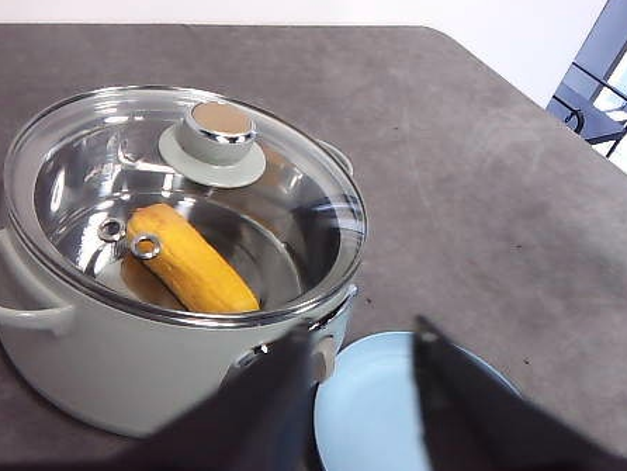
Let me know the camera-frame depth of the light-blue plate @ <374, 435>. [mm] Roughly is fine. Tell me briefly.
Approximately 490 millimetres.
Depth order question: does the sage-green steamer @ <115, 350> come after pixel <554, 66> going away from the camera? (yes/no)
No
